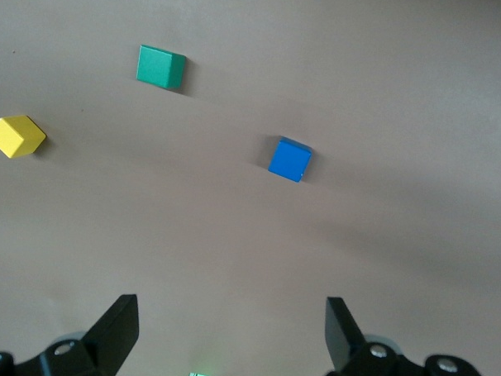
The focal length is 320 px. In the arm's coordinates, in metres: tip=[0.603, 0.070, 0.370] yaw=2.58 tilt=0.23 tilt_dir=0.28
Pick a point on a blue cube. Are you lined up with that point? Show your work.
Blue cube: pixel (288, 161)
Spot straight below the gripper: (280, 166)
Gap right in the image ≈ 0.010 m
Gap up in the image ≈ 0.008 m
Image right, in the arm's axes = (cos(yaw), sin(yaw)) = (cos(2.58), sin(2.58)) = (-0.846, 0.533)
Image up, in the arm's axes = (-sin(yaw), cos(yaw)) = (-0.533, -0.846)
Move = gap right × image right + gap up × image up = 0.010 × (-0.846, 0.533) + 0.008 × (-0.533, -0.846) = (-0.013, -0.001) m
Goal = tip + move = (0.603, 0.070) + (-0.013, -0.001) = (0.590, 0.069) m
Length of the move = √((-0.013)² + (-0.001)²) = 0.013 m
Lined up (within 0.02 m)? 0.013 < 0.02, so yes
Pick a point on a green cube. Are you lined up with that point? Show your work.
Green cube: pixel (161, 67)
Spot straight below the gripper: (280, 166)
Gap right in the image ≈ -0.169 m
Gap up in the image ≈ 0.141 m
Image right, in the arm's axes = (cos(yaw), sin(yaw)) = (cos(2.58), sin(2.58)) = (-0.846, 0.533)
Image up, in the arm's axes = (-sin(yaw), cos(yaw)) = (-0.533, -0.846)
Move = gap right × image right + gap up × image up = -0.169 × (-0.846, 0.533) + 0.141 × (-0.533, -0.846) = (0.068, -0.209) m
Goal = tip + move = (0.603, 0.070) + (0.068, -0.209) = (0.671, -0.139) m
Length of the move = √(0.068² + (-0.209)²) = 0.220 m
Lined up (within 0.02 m)? 0.220 ≥ 0.02, so no
